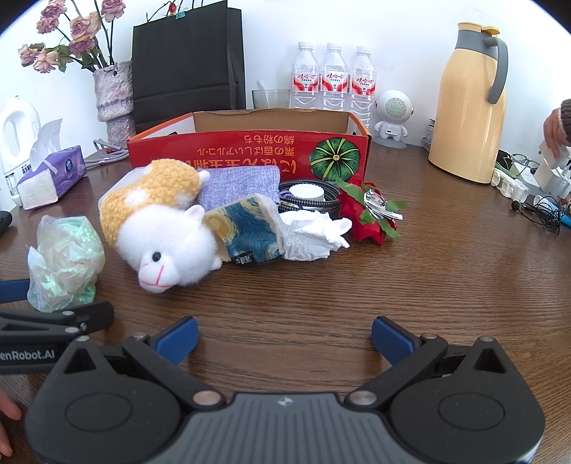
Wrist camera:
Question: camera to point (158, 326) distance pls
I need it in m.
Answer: 0.154m.

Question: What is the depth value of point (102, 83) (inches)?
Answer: 16.4in.

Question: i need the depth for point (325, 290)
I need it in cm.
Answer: 18.2cm.

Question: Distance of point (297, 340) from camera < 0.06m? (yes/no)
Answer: No.

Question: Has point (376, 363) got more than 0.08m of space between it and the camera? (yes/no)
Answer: Yes.

